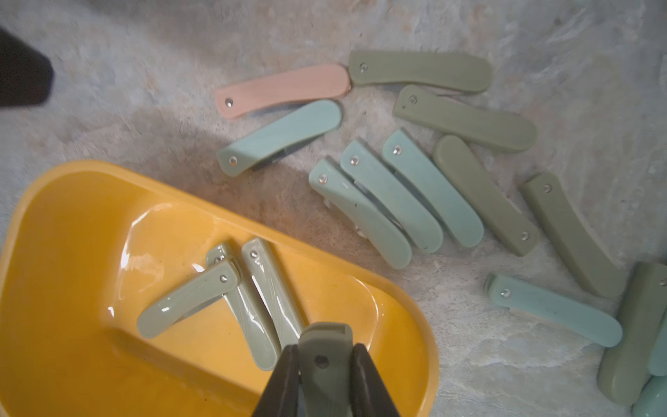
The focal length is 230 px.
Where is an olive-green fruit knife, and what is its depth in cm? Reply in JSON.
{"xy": [325, 343], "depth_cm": 8.1}
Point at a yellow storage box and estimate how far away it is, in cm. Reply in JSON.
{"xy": [72, 289], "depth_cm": 16.5}
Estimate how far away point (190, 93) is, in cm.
18.9
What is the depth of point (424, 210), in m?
0.172
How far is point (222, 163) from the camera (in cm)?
18.0
